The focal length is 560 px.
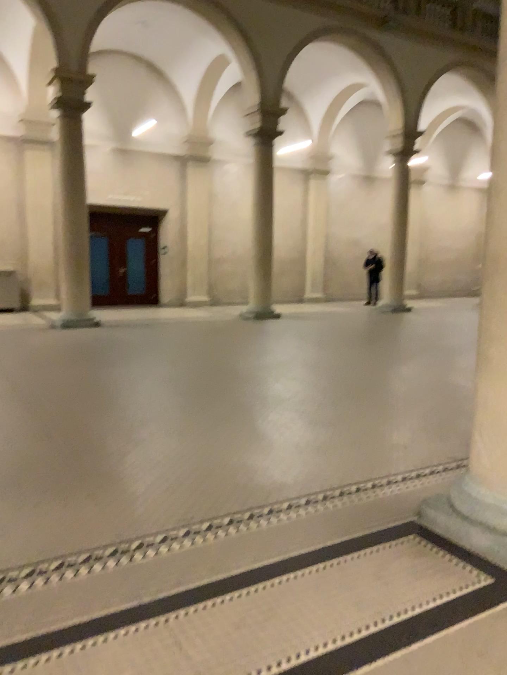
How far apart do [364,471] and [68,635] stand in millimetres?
2119

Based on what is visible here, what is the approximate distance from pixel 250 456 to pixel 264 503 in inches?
28.8

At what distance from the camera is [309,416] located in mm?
4750

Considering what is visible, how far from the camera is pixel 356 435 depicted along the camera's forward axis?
4312mm

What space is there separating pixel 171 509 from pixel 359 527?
1006mm

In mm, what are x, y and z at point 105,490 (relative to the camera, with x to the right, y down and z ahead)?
(-857, 937, 3283)

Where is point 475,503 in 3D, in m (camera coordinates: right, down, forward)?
(1.11, 0.87, 2.81)

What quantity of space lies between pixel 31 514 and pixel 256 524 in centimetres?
119

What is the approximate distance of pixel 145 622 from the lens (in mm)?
2119

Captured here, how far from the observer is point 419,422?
4.59 m

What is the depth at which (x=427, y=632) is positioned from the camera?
2088 millimetres

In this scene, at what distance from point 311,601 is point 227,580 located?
14.6 inches

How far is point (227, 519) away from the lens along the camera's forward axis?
2955 mm

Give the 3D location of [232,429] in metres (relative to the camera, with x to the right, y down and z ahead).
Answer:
(-0.16, 0.78, 4.41)

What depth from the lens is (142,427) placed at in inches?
174

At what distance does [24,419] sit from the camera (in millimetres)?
4484

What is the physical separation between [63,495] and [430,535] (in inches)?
79.0

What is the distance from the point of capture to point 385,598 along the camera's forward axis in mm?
2293
